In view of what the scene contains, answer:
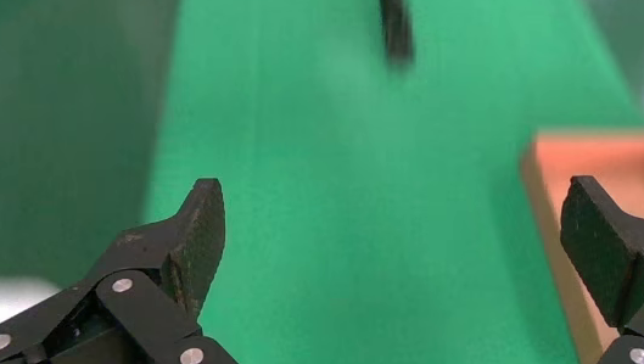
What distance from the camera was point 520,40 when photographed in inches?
25.87

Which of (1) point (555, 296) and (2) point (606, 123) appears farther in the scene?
(2) point (606, 123)

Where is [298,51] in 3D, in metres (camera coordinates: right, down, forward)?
(-0.027, -0.155, 0.633)

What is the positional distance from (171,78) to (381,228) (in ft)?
0.960

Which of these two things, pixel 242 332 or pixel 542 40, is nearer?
pixel 242 332

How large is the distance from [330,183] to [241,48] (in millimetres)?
217

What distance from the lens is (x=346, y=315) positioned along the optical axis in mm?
454

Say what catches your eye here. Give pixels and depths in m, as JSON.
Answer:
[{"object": "box wall", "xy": [561, 278], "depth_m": 0.468}]

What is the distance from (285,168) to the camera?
537mm

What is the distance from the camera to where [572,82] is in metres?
0.608

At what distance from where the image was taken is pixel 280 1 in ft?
2.238

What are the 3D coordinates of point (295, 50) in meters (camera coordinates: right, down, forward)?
(-0.031, -0.157, 0.635)

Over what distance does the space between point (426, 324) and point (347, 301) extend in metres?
0.070

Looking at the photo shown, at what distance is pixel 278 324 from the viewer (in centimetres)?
45.0

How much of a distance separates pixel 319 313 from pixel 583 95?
0.402 meters

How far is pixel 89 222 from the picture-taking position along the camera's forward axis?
19.97 inches

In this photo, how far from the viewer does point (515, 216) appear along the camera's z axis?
509mm
